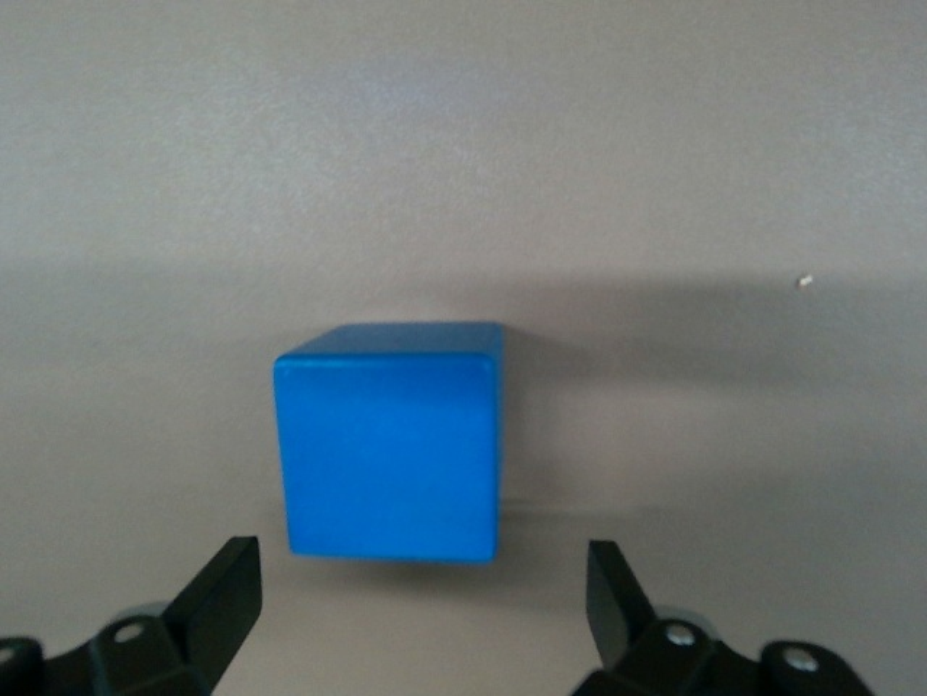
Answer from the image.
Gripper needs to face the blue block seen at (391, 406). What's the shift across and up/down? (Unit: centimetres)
left 0.6 centimeters and up 5.2 centimeters
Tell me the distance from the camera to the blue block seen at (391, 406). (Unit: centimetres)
12.1 centimeters
